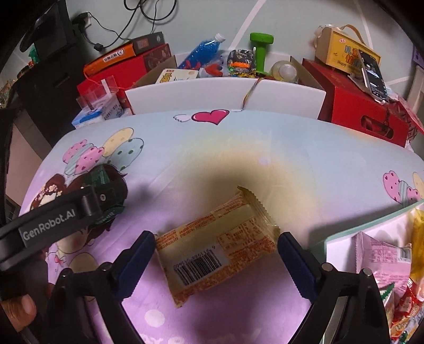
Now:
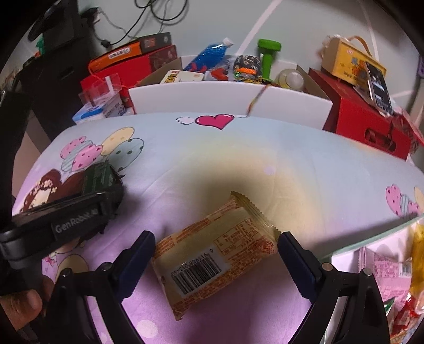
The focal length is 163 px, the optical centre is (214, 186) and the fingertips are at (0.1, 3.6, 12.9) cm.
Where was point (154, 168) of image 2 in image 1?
[154, 166]
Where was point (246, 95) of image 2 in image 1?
[240, 90]
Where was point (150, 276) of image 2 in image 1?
[156, 266]
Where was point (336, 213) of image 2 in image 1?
[332, 199]
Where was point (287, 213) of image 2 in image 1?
[283, 201]
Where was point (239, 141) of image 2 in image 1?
[234, 134]
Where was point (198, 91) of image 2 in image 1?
[193, 88]
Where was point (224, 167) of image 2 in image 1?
[220, 161]
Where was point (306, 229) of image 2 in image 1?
[302, 216]
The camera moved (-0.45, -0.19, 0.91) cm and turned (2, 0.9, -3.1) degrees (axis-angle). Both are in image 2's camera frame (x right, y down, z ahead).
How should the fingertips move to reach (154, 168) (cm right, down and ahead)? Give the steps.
Same point in image 1: (154, 166)
Lens distortion: small
Without the rotation = (154, 166) rotated by (-2, -0.9, 3.1) degrees = (152, 168)
Parallax in x = 152 − 154 = -2 px, too small to triangulate
Estimated depth ≈ 18.2 cm
Right of the camera ≈ -7.1 cm
Down from the camera ≈ -2.1 cm
From the fingertips = (right, down, depth) − fingertips = (-7.1, -2.1, 18.2) − (0.1, 3.6, 12.9) = (-7.2, -5.7, 5.3) cm
Between the fingers? no
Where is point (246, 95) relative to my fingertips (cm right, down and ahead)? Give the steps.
Same point in image 1: (240, 90)
Lens distortion: too large to triangulate
Estimated depth ≈ 24.7 cm
Right of the camera ≈ 5.4 cm
Down from the camera ≈ -15.7 cm
From the fingertips = (right, down, depth) − fingertips = (5.4, -15.7, 24.7) − (0.1, 3.6, 12.9) = (5.3, -19.3, 11.8) cm
Between the fingers? no
